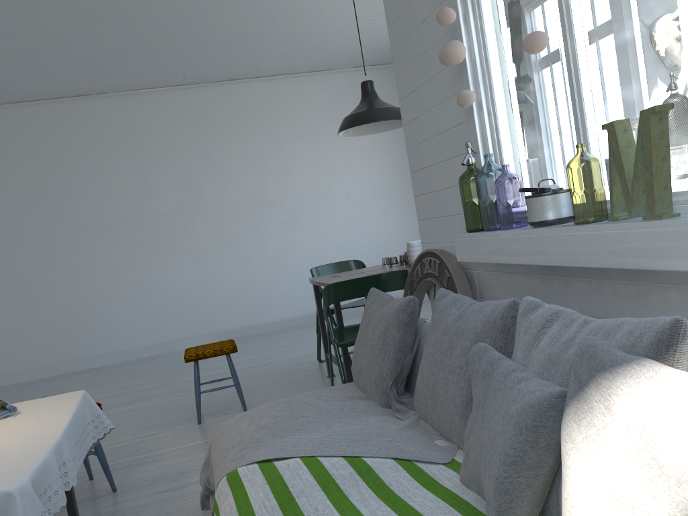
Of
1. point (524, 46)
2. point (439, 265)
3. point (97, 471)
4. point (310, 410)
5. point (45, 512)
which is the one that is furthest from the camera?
point (97, 471)

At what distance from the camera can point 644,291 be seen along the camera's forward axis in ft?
6.31

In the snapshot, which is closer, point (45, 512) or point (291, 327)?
point (45, 512)

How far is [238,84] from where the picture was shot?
8.58 meters

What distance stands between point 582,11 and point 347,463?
176 centimetres

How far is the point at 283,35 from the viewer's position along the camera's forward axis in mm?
6995

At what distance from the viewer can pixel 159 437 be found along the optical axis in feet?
14.8

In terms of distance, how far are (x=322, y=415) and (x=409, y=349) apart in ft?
1.57

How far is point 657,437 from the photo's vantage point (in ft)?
3.58

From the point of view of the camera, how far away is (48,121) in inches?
315

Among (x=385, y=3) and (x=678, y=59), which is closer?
(x=678, y=59)

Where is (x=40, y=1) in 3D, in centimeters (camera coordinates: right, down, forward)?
(-260, -229, 511)

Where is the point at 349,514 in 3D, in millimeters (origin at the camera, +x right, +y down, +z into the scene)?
(16, 698, 1695)

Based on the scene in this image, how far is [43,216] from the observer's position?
8017mm

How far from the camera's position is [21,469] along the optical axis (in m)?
2.04

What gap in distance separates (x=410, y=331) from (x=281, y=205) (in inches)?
251

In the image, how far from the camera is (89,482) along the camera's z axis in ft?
12.6

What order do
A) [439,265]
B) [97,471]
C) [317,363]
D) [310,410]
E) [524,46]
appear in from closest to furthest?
[524,46] < [310,410] < [439,265] < [97,471] < [317,363]

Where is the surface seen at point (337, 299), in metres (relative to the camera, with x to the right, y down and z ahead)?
(-0.04, 0.21, 4.07)

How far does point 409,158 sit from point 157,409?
332 cm

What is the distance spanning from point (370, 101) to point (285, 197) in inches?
156

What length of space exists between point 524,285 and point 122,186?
22.7 feet

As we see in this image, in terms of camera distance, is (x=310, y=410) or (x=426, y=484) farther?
(x=310, y=410)
